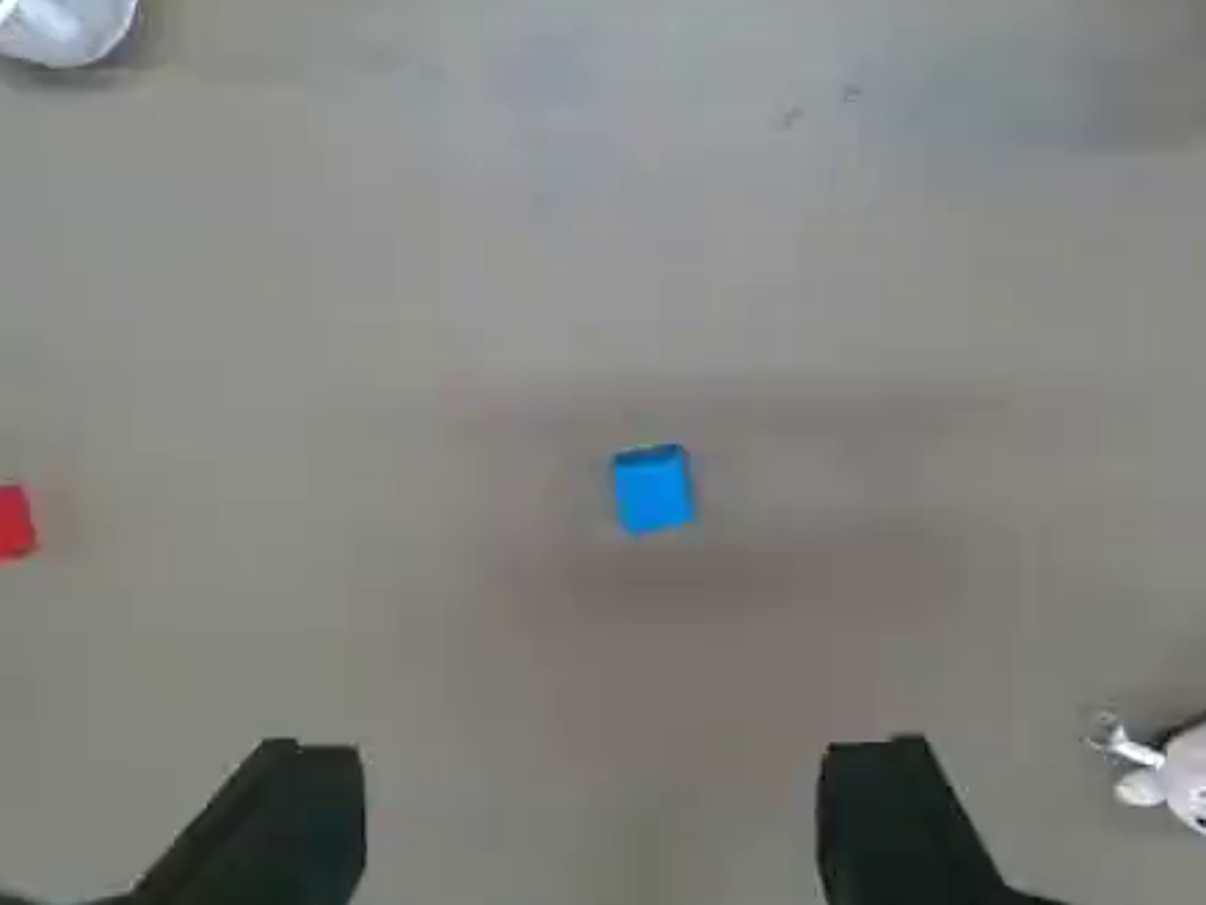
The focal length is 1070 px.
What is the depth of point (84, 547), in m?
0.59
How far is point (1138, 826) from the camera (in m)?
0.62
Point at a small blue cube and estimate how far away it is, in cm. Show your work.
Location: (649, 478)
Opposite edges: (645, 447), (660, 528)
Apparent size = √((660 − 645)² + (528 − 447)²) = 82 px
Physical size ≈ 4.3 cm
Depth = focal length × physical size / apparent size = 1070 × 4.3 / 82 = 56.1 cm
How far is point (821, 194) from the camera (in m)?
0.55
